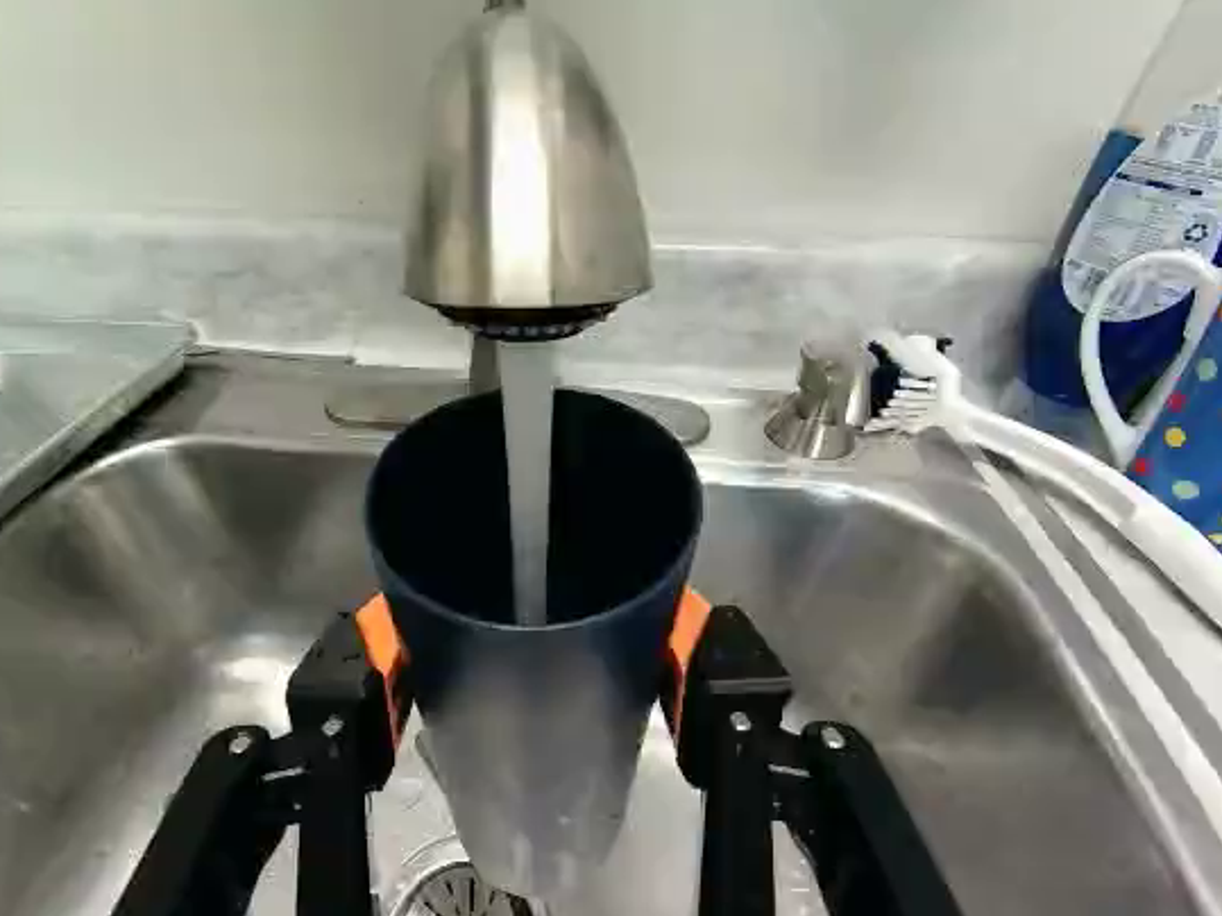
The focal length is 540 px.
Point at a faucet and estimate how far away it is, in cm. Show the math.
Location: (815, 422)
Edges: (802, 453), (853, 342)
Size in pixels = √((853 - 802)² + (453 - 342)²) = 122 px
True size ≈ 7.0 cm
Distance = focal length · true size / size in pixels = 540 · 7.0 / 122 = 31.0 cm
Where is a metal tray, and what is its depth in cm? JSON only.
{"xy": [39, 404], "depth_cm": 39.1}
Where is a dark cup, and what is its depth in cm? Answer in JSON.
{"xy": [533, 824], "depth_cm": 14.6}
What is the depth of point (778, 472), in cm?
32.7
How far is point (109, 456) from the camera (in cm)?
34.2
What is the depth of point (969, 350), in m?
0.374
